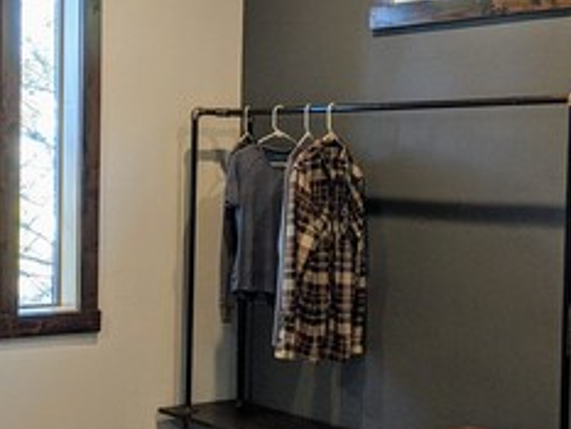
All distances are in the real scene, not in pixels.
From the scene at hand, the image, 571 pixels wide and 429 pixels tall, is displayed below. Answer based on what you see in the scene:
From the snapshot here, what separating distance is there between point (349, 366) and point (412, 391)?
32 centimetres

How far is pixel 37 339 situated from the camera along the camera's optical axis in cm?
430

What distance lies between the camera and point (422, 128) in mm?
4100

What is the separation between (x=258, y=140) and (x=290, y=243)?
2.53ft

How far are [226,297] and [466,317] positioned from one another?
1046 mm

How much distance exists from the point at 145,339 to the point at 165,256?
334 mm

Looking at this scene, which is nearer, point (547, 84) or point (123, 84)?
point (547, 84)

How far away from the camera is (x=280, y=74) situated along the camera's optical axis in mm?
4643

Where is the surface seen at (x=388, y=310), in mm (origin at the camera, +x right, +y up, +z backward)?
(359, -336, -4206)

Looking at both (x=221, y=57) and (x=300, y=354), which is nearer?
(x=300, y=354)

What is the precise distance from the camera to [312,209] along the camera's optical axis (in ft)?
13.1

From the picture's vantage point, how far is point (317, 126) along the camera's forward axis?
449cm

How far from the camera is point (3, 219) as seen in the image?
419 centimetres

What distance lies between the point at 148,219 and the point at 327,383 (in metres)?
0.93

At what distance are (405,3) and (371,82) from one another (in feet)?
1.05

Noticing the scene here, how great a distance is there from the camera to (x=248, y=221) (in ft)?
14.0

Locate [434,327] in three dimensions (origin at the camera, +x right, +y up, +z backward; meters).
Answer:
(0.50, -0.38, -4.03)

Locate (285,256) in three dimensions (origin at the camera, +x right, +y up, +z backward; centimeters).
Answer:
(0, -14, -399)

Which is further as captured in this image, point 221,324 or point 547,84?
point 221,324

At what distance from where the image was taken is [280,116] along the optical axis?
4573mm

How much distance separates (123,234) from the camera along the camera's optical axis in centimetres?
452
